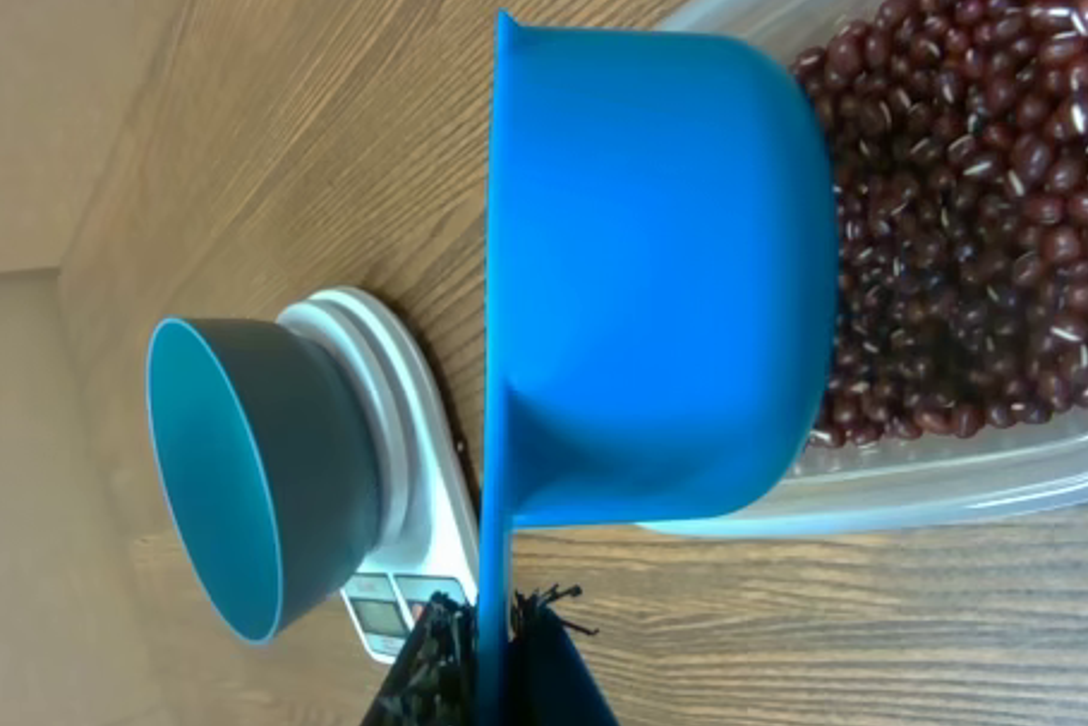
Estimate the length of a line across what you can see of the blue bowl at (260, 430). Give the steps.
True size: about 13.7 cm
Edges: (222, 320), (311, 606)
Apparent size = sqrt((311 - 222)^2 + (606 - 320)^2) = 300 px
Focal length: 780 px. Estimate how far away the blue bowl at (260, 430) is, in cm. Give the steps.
Depth = focal length * true size / apparent size = 780 * 13.7 / 300 = 35.6 cm
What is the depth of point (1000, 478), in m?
0.139
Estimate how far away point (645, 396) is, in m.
0.097
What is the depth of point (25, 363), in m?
1.036
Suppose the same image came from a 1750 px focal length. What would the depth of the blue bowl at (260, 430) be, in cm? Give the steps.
Depth = focal length * true size / apparent size = 1750 * 13.7 / 300 = 79.9 cm
